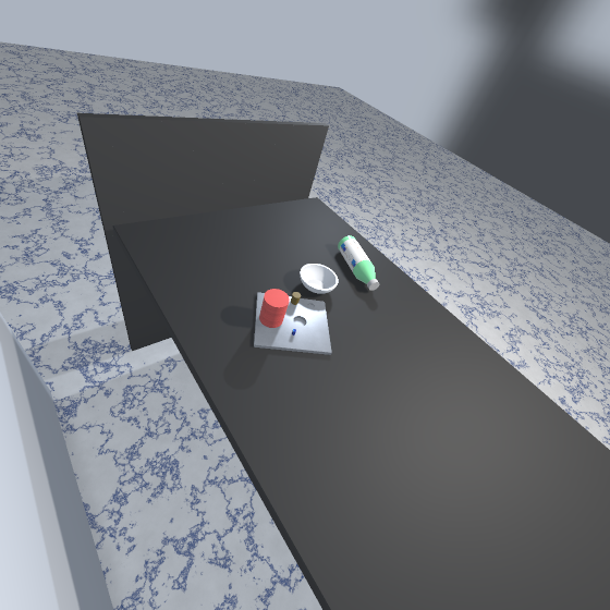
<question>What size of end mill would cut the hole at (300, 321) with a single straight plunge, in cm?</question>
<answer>3.1cm</answer>
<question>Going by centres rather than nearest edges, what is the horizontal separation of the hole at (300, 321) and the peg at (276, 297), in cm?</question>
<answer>6.6cm</answer>
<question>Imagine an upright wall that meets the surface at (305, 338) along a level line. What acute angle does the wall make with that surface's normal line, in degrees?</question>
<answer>0 degrees</answer>
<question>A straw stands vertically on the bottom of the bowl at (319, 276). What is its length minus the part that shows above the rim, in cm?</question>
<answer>3.2cm</answer>
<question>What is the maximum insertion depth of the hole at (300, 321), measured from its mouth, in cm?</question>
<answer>0.7cm</answer>
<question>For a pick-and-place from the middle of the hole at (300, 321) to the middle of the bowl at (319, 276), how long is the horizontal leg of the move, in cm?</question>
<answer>14.0cm</answer>
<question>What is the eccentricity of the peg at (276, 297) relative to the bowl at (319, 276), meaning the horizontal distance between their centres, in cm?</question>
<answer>17.7cm</answer>
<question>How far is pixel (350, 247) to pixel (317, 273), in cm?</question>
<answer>14.0cm</answer>
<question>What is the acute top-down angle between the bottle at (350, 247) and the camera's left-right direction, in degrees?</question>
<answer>71 degrees</answer>
